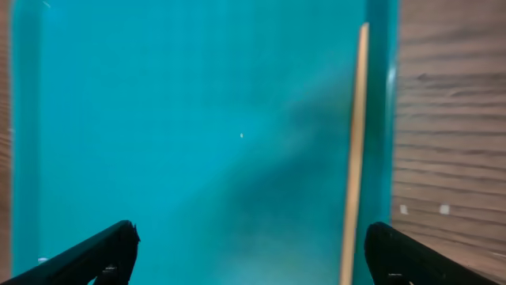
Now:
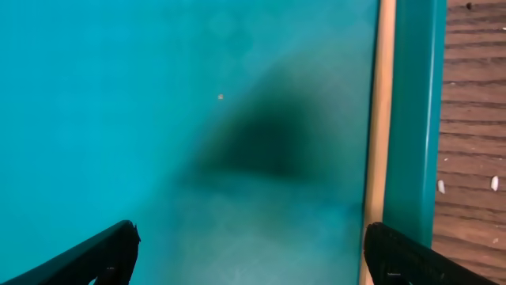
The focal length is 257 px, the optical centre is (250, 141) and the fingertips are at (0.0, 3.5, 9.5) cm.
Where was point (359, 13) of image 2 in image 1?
[341, 78]
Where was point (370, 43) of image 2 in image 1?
[348, 102]
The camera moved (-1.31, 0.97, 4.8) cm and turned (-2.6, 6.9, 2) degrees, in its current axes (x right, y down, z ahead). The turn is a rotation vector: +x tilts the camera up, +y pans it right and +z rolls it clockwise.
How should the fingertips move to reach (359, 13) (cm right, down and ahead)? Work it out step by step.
In image 1: (341, 78)
Lens distortion: small
Without the rotation = (341, 78) rotated by (2.6, -6.9, -2) degrees = (306, 65)
Disparity in x = 306 − 359 = -53 px
Pixels from centre = 306 − 250 = 56 px
Depth = (focal length × move right − pixels from centre × move ahead) ÷ disparity = (257 × (-1.31) − 56 × 4.8) ÷ (-53) = (-336.67 − 268.8) ÷ (-53) = -605.47 ÷ (-53) = 11.4 cm
Right of the camera = (x − centre x) × depth ÷ focal length = (359 − 250) × 11.4 ÷ 257 = 4.8 cm
Down from the camera = (y − centre y) × depth ÷ focal length = (13 − 141) × 11.4 ÷ 257 = -5.7 cm
From the fingertips = (right, down, depth) − fingertips = (4.8, -5.7, 11.4) − (0.0, 3.5, 9.5) = (4.8, -9.2, 1.9) cm
Between the fingers? no
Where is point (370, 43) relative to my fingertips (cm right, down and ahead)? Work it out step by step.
In image 1: (348, 102)
Lens distortion: small
Without the rotation = (348, 102) rotated by (2.6, -6.9, -2) degrees = (313, 89)
Disparity in x = 313 − 370 = -57 px
Pixels from centre = 313 − 250 = 63 px
Depth = (focal length × move right − pixels from centre × move ahead) ÷ disparity = (257 × (-1.31) − 63 × 4.8) ÷ (-57) = (-336.67 − 302.4) ÷ (-57) = -639.07 ÷ (-57) = 11.2 cm
Right of the camera = (x − centre x) × depth ÷ focal length = (370 − 250) × 11.2 ÷ 257 = 5.2 cm
Down from the camera = (y − centre y) × depth ÷ focal length = (43 − 141) × 11.2 ÷ 257 = -4.3 cm
From the fingertips = (right, down, depth) − fingertips = (5.2, -4.3, 11.2) − (0.0, 3.5, 9.5) = (5.2, -7.8, 1.7) cm
Between the fingers? no
